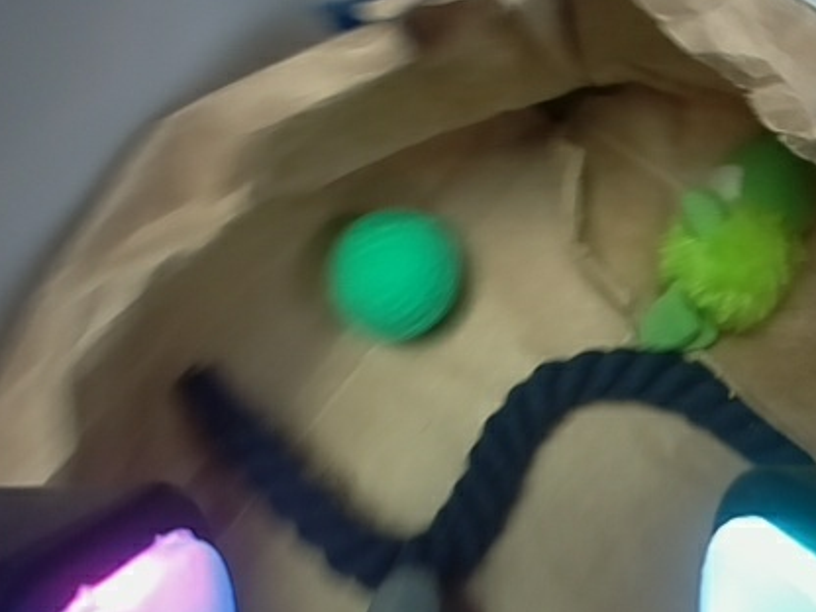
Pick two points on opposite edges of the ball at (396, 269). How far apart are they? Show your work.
Physical span ≈ 4.0 cm
Opposite edges: (396, 210), (396, 342)
Span in the image = 342 − 210 = 132 px
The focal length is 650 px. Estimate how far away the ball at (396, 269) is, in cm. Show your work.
Depth = focal length × physical span / span in the image = 650 × 4.0 / 132 = 19.7 cm
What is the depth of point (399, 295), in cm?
19.2
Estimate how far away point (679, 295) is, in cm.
18.7
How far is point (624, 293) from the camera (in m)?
0.201
